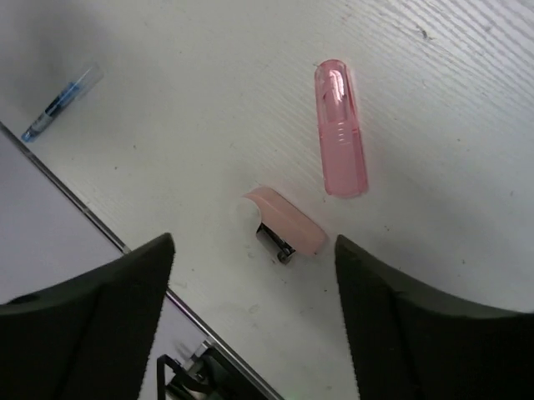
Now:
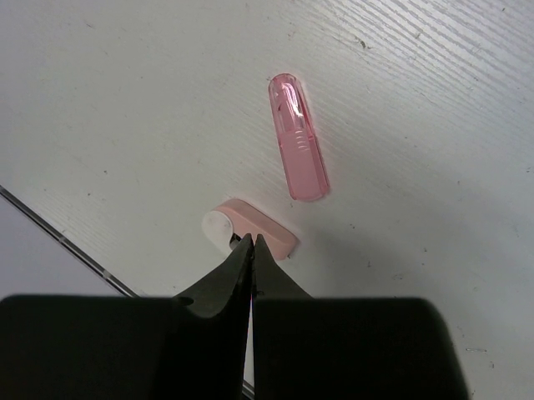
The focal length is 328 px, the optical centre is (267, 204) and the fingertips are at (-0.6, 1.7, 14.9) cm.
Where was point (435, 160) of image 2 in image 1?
[489, 167]
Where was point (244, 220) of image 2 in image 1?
[274, 210]
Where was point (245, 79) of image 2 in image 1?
[290, 63]
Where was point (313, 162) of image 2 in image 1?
[353, 157]
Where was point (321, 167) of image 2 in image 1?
[362, 164]
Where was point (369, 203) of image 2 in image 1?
[408, 206]
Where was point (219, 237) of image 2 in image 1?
[245, 226]
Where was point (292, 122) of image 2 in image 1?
[336, 113]
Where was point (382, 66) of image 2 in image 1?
[443, 59]
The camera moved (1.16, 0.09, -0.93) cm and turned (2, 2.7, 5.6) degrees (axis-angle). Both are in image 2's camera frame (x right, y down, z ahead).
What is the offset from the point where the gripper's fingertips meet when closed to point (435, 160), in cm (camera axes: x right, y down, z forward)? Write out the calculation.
Same point in image 1: (489, 167)
Lens distortion: small
With the camera's turn undone = (489, 167) rotated by (-2, -2.7, -5.6) degrees = (462, 159)
Disparity in x = 462 - 435 = 27 px
Pixels from centre = 462 - 267 = 195 px
Depth = (focal length * move right - pixels from centre * move ahead) / disparity = (328 * 1.16 - 195 * (-0.93)) / 27 = (380.48 - (-181.35)) / 27 = 561.83 / 27 = 20.8 cm
Right of the camera: about 10.8 cm
Down from the camera: about -2.9 cm
Offset = (right, down, depth) - fingertips = (10.8, -2.9, 20.8) - (-0.6, 1.7, 14.9) = (11.4, -4.6, 5.9) cm
Between the fingers? no
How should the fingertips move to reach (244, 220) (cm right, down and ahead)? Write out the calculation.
Same point in image 1: (274, 210)
Lens distortion: small
With the camera's turn undone = (274, 210) rotated by (-2, -2.7, -5.6) degrees = (260, 221)
Disparity in x = 260 - 244 = 16 px
Pixels from centre = 260 - 267 = -7 px
Depth = (focal length * move right - pixels from centre * move ahead) / disparity = (328 * 1.16 - (-7) * (-0.93)) / 16 = (380.48 - 6.51) / 16 = 373.97 / 16 = 23.4 cm
Right of the camera = (x - centre x) * depth / focal length = (244 - 267) * 23.4 / 328 = -1.6 cm
Down from the camera = (y - centre y) * depth / focal length = (220 - 204) * 23.4 / 328 = 1.1 cm
Offset = (right, down, depth) - fingertips = (-1.6, 1.1, 23.4) - (-0.6, 1.7, 14.9) = (-1.0, -0.6, 8.5) cm
Between the fingers? no
